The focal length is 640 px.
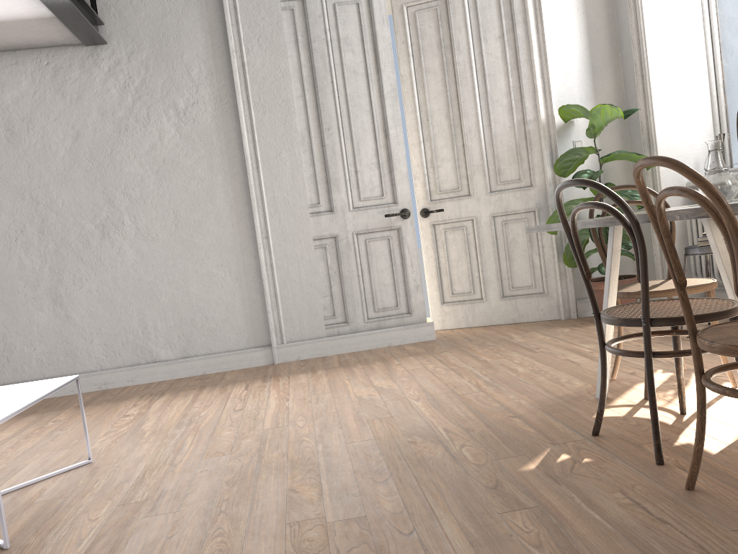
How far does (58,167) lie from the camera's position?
456cm

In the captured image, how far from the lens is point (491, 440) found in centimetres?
242

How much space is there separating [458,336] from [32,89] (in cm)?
357

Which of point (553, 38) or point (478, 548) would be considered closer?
point (478, 548)

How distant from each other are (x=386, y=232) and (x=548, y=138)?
1459 millimetres

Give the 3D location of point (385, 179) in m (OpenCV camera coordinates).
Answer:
(0.13, -0.78, 4.88)

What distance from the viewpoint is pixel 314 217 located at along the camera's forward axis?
4.81m

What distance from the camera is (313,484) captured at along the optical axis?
221 centimetres

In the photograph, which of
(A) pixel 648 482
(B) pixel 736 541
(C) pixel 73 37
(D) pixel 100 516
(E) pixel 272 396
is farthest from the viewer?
(C) pixel 73 37

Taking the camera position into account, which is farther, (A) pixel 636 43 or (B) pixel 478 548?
(A) pixel 636 43

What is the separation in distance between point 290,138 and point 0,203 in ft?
6.91

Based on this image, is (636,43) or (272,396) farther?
(636,43)

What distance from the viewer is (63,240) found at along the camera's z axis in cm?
459

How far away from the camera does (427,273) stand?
5.34 m

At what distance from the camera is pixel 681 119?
471cm

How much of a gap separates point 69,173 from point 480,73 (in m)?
3.19

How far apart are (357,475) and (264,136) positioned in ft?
10.2

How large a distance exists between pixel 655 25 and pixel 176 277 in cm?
395

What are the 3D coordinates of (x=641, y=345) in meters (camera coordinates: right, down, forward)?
(1.60, 0.37, 3.74)

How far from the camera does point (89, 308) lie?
182 inches

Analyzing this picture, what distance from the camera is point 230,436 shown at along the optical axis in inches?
116

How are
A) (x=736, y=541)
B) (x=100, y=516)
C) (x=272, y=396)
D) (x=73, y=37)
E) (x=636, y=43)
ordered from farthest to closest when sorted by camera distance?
1. (x=636, y=43)
2. (x=73, y=37)
3. (x=272, y=396)
4. (x=100, y=516)
5. (x=736, y=541)

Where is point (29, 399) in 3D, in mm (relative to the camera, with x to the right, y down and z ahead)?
(-1248, 431, 2347)
